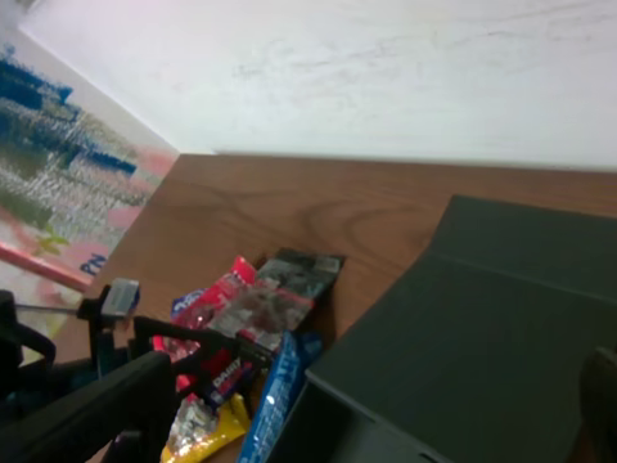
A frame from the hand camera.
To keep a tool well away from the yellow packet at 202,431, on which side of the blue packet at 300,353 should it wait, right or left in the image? right
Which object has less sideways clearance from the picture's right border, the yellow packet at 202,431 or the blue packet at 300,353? the blue packet
